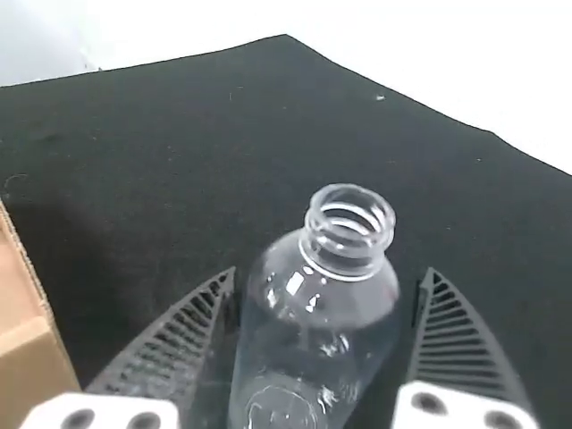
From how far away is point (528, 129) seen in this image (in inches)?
13.74

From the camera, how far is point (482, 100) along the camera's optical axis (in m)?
0.365

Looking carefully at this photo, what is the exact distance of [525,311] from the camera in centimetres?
21.6

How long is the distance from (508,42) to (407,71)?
8.9 centimetres

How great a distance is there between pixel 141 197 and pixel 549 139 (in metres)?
0.329

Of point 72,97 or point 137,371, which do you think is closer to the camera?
point 137,371

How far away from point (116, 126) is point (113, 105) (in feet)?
0.094

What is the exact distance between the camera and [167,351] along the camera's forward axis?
0.094 m

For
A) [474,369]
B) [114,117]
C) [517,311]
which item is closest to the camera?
[474,369]

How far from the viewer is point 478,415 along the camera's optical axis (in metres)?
0.072

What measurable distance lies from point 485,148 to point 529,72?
0.080 m

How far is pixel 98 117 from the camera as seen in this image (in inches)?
12.15

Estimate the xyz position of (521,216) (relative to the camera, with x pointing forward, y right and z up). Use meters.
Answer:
(0.270, 0.159, -0.005)

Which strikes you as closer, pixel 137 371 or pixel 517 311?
pixel 137 371

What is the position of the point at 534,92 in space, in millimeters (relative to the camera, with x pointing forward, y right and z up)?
(340, 211, 97)

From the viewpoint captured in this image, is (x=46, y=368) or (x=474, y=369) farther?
(x=46, y=368)

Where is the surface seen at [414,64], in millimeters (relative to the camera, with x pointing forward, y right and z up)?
(397, 130, 140)

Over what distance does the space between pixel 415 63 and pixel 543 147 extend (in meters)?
0.139

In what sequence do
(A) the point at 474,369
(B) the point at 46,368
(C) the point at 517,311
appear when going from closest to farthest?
(A) the point at 474,369
(B) the point at 46,368
(C) the point at 517,311

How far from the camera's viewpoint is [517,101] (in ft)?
1.143

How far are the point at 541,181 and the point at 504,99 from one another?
0.093 meters

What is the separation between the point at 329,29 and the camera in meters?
0.451

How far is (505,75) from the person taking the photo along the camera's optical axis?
0.349 m
